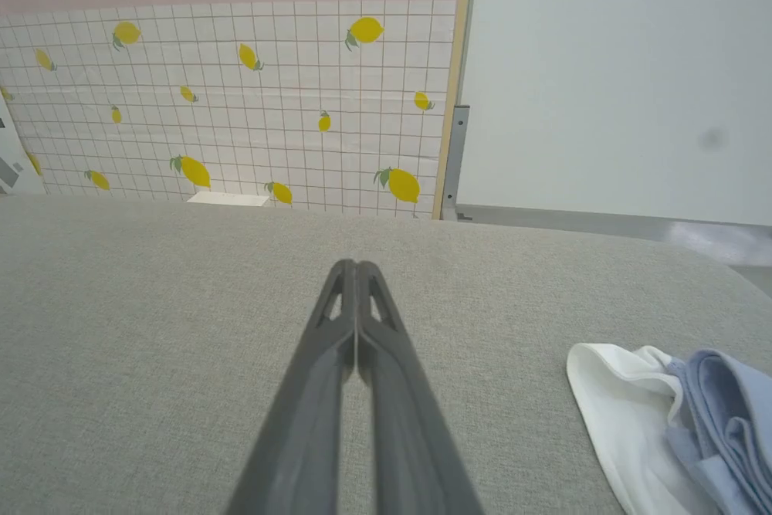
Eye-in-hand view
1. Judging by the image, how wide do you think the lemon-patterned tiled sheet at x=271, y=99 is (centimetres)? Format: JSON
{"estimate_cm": 47.4}
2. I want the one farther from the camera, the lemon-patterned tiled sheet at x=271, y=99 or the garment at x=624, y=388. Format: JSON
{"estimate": "lemon-patterned tiled sheet"}
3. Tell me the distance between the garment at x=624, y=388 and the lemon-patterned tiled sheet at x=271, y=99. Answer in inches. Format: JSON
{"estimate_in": 35.5}
